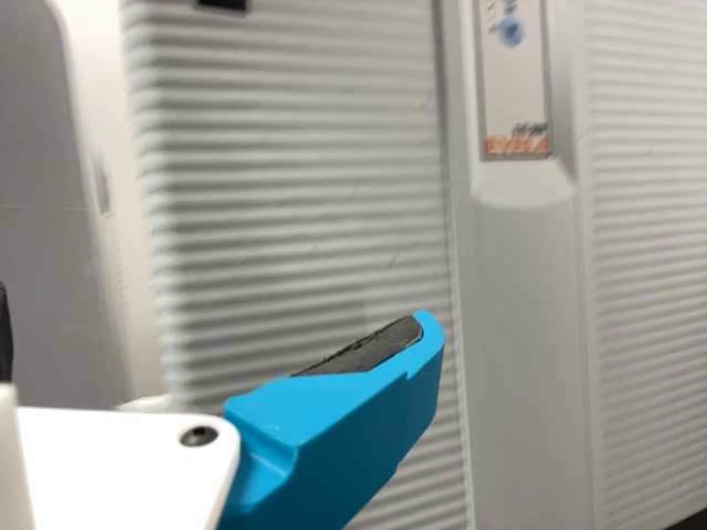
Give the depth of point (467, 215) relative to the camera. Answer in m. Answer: I'd say 0.168 meters.
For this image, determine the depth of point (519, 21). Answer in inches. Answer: The camera is 6.6 inches from point (519, 21).
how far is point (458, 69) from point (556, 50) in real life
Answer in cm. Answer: Approximately 3.7 centimeters.
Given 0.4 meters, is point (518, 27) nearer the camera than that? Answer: Yes
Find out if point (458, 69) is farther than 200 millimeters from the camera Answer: No
